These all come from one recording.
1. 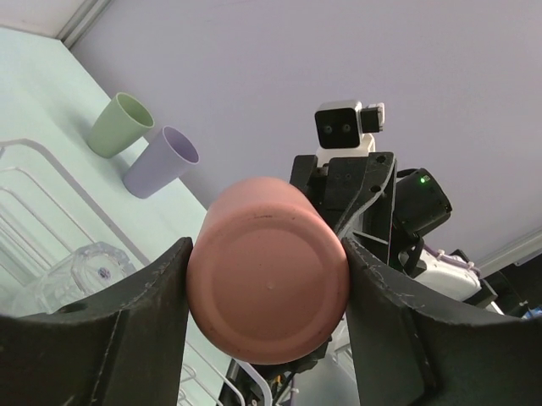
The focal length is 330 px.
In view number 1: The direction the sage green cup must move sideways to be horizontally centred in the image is right.
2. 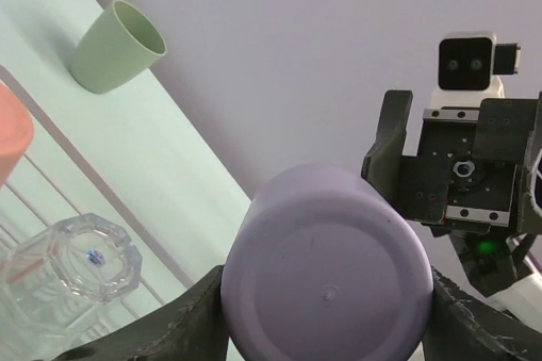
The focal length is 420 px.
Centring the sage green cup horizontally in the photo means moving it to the right.
